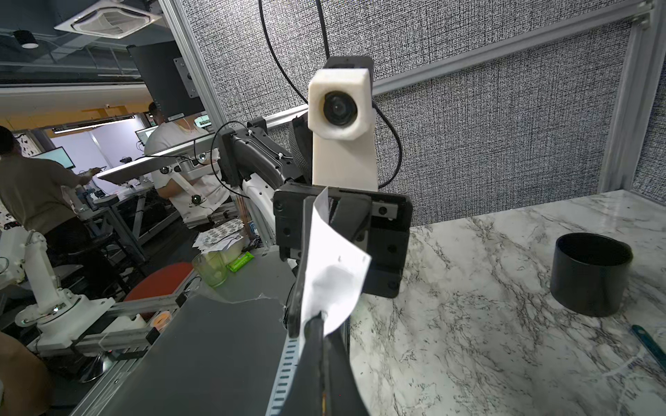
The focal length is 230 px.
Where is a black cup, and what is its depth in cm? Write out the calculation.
Position in the image: (590, 274)
Endpoints: (582, 314), (597, 234)
Size in the image = sqrt((597 - 582)**2 + (314 - 234)**2) = 81 px
Real size ~ 12.9 cm
Distance = focal length * real size / size in the image = 230 * 12.9 / 81 = 36.6 cm
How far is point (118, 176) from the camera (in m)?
0.731
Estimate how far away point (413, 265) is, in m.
0.594
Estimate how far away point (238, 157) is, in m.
0.427
